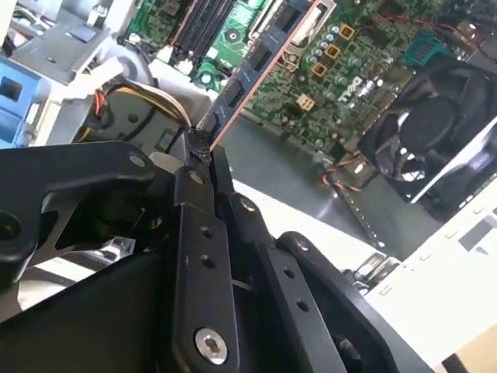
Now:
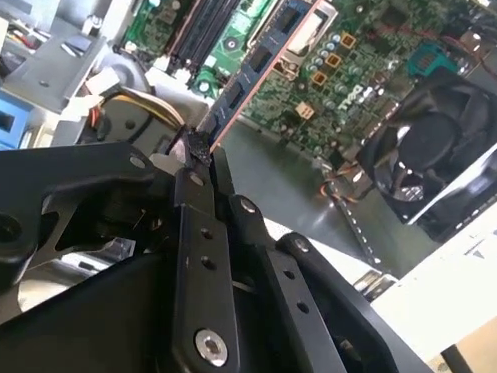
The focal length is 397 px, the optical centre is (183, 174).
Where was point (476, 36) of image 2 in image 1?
[472, 26]
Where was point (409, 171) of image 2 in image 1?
[410, 156]
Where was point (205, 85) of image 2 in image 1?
[207, 77]
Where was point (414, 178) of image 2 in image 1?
[415, 163]
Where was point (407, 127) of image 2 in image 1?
[407, 113]
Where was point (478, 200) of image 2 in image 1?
[480, 177]
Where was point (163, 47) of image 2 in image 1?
[166, 39]
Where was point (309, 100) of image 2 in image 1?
[310, 92]
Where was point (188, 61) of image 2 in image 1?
[191, 52]
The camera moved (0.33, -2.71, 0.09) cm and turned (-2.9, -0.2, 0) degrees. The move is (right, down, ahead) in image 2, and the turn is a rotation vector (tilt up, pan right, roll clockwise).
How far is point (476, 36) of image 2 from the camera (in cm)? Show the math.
In image 1: (472, 26)
Lens distortion: small
Without the rotation = (472, 26) rotated by (2.9, 0.2, 0) degrees = (480, 2)
Shift in y = 2 - 36 = -34 px
Pixels from centre = 2 - 174 = -172 px
Depth = (focal length × move down - pixels from centre × move ahead) / shift = (397 × (-2.71) - (-172) × 0.09) / (-34) = (-1075.87 - (-15.48)) / (-34) = -1060.39 / (-34) = 31.2 cm
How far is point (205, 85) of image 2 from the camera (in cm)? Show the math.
In image 1: (207, 77)
Lens distortion: small
Without the rotation = (207, 77) rotated by (2.9, 0.2, 0) degrees = (209, 55)
Shift in y = 55 - 85 = -30 px
Pixels from centre = 55 - 174 = -119 px
Depth = (focal length × move down - pixels from centre × move ahead) / shift = (397 × (-2.71) - (-119) × 0.09) / (-30) = (-1075.87 - (-10.71)) / (-30) = -1065.16 / (-30) = 35.5 cm
